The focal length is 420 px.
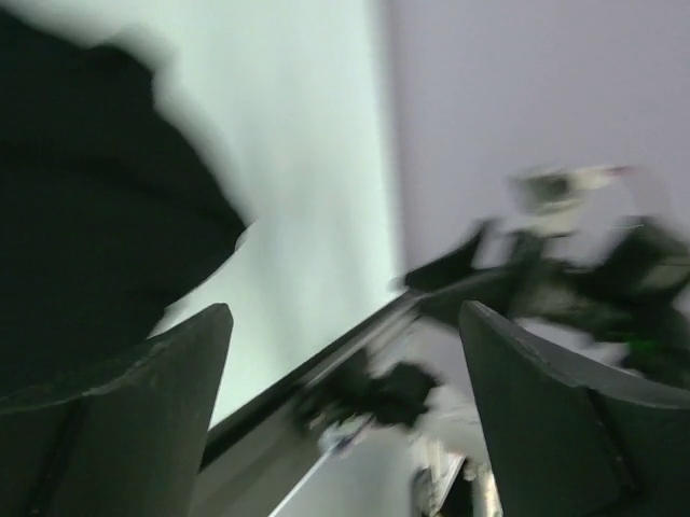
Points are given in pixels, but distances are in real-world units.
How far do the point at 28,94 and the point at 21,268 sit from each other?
5.08 inches

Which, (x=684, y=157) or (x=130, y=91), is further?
(x=684, y=157)

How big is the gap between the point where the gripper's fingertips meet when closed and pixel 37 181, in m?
0.286

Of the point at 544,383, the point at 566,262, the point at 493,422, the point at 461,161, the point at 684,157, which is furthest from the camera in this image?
the point at 461,161

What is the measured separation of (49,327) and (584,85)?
758 millimetres

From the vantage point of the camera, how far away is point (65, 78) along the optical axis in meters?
0.330

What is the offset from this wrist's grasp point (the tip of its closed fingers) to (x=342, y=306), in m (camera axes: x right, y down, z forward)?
(-0.004, 0.060, 0.547)

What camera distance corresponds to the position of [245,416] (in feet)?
1.652

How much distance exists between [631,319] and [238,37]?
524mm

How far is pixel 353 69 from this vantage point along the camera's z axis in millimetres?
746

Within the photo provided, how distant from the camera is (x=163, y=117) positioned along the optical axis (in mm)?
409

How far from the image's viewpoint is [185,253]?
0.413 metres

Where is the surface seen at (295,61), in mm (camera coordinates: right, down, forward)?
(-72, -286, 603)

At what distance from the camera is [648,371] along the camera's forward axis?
0.373m

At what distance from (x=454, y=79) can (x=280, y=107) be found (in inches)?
13.64

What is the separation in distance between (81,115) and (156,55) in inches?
4.38

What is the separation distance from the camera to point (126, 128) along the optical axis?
0.373 m

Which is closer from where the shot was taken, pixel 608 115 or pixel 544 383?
pixel 544 383

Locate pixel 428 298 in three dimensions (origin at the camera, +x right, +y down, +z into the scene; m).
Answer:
(0.069, 0.032, 0.347)

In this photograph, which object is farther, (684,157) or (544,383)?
(684,157)

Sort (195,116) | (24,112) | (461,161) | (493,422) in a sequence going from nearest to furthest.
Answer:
(493,422) < (24,112) < (195,116) < (461,161)

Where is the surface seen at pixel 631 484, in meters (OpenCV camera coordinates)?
(0.044, 0.034, 0.062)

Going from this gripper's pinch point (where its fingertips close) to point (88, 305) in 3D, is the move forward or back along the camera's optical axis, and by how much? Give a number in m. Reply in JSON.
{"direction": "forward", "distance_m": 0.176}

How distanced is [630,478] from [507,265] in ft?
1.071

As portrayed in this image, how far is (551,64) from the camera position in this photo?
663mm

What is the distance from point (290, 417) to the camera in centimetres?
56.6

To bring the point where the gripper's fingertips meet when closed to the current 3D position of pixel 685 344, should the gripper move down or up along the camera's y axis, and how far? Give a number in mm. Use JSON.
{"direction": "down", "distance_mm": 56}
